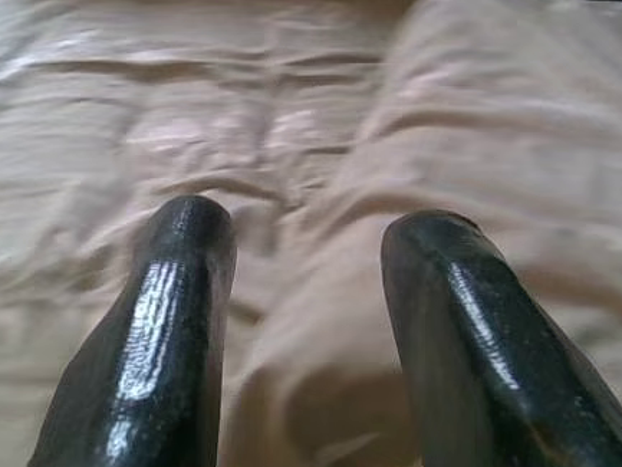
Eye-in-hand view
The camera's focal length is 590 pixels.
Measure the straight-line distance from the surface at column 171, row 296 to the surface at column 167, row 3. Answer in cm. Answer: 80.4 cm
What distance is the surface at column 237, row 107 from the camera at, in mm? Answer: 618 mm
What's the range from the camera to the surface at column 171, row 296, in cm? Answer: 6.7 cm
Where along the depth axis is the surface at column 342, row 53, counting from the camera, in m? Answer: 0.711 m
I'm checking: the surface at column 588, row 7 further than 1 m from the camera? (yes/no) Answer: no
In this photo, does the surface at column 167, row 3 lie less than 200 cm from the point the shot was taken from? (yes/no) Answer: yes
